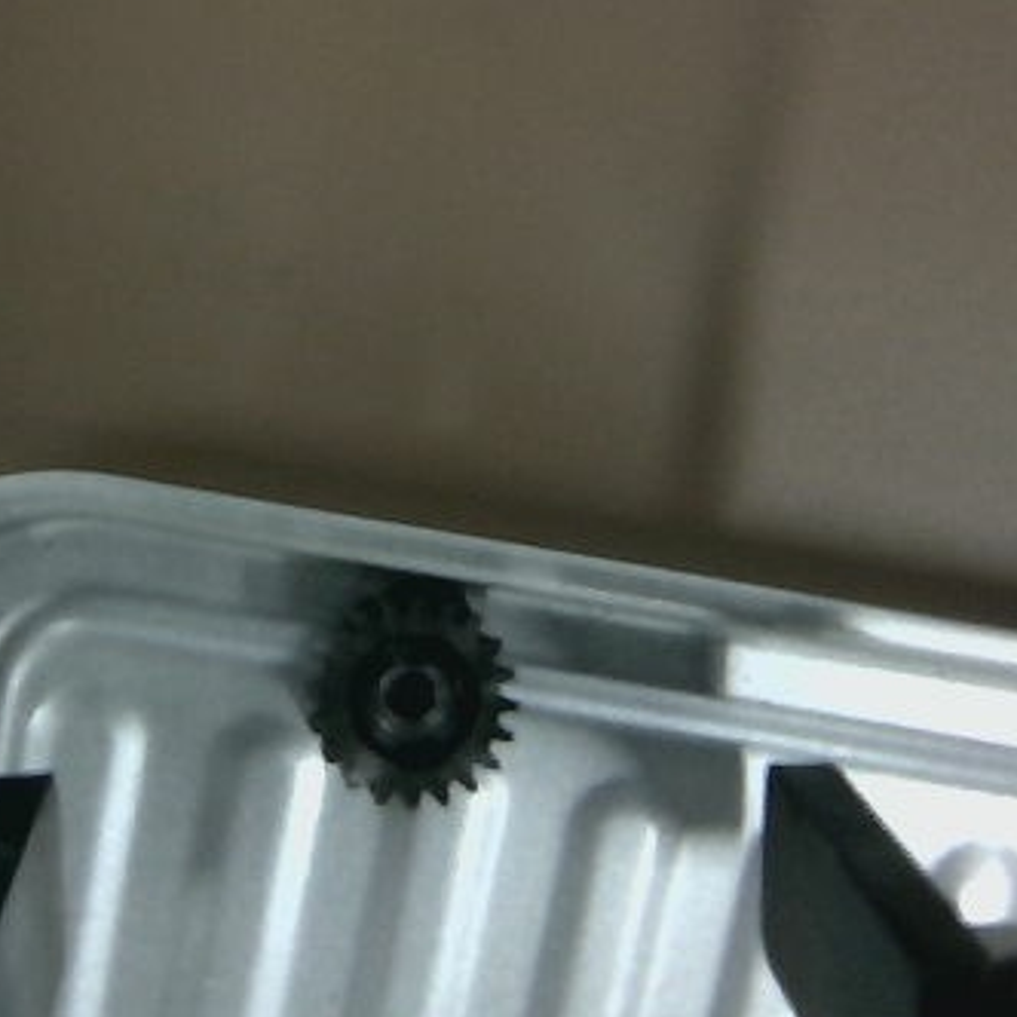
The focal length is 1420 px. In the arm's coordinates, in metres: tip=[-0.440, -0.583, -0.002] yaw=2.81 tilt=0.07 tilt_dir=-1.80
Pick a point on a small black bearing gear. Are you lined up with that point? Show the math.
Small black bearing gear: at (405, 718)
Where the gripper would land: (405, 825)
Gap right in the picture ≈ 0.000 m
Gap up in the picture ≈ 0.016 m
Picture right, in the arm's axes = (cos(yaw), sin(yaw)) = (cos(2.81), sin(2.81)) = (-0.946, 0.326)
Picture up, in the arm's axes = (-sin(yaw), cos(yaw)) = (-0.326, -0.946)
Move = gap right · picture right + gap up · picture up = 0.000 · (-0.946, 0.326) + 0.016 · (-0.326, -0.946) = (-0.005, -0.015) m
New position = tip + move = (-0.440, -0.583) + (-0.005, -0.015) = (-0.445, -0.598) m
Length of the move = √((-0.005)² + (-0.015)²) = 0.016 m
Lined up (within 0.02 m)? 0.016 < 0.02, so yes
